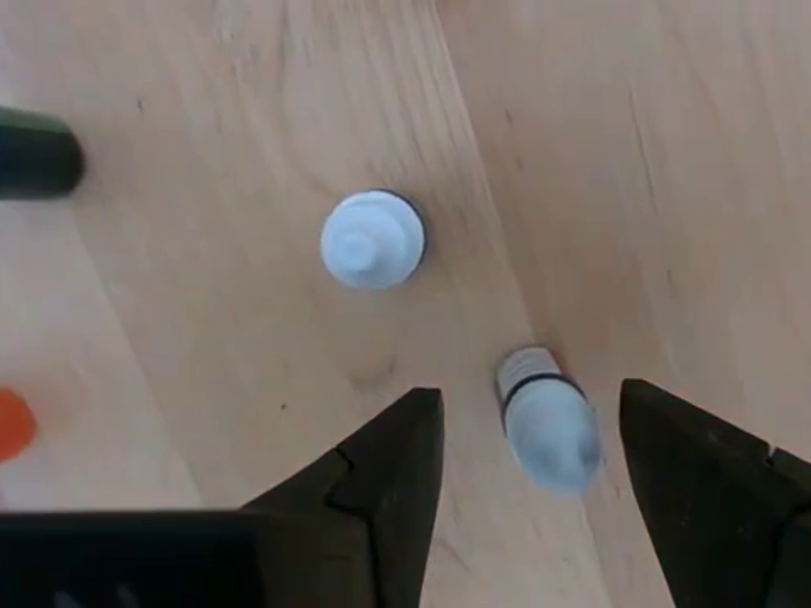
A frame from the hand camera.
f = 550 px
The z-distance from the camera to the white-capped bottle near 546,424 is ten centimetres.
